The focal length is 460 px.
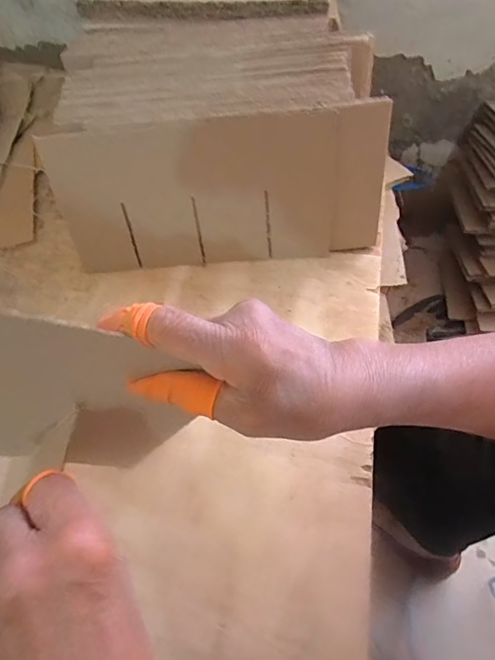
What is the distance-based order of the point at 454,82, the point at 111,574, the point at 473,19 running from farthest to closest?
the point at 454,82 > the point at 473,19 > the point at 111,574

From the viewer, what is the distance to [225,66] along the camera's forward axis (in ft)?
1.647

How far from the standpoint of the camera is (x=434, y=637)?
66.8 centimetres

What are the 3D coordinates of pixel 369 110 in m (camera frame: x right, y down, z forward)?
(0.119, -0.213, 0.451)

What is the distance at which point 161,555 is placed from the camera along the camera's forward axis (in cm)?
42.5

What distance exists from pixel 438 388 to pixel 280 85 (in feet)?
1.208

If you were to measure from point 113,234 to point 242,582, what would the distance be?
15.86 inches

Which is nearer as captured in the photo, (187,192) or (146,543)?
(146,543)

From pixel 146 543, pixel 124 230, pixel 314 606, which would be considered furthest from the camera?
pixel 124 230

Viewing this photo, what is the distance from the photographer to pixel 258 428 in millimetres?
234

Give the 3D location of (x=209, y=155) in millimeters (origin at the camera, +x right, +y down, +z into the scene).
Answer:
(-40, -184, 490)

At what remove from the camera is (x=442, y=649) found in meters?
0.661

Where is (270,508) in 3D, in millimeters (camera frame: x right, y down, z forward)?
(21, 163, 422)

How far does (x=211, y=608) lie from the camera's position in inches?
15.66

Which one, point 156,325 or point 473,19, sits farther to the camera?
point 473,19

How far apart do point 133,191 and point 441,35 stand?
54.3 centimetres

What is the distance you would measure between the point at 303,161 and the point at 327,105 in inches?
2.35

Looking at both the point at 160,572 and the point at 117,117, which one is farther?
the point at 117,117

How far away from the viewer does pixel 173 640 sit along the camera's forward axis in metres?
0.388

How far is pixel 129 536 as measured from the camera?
17.35 inches

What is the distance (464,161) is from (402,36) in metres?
0.247

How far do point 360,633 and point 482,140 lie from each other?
0.755 metres

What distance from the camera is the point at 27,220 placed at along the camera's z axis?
0.649m
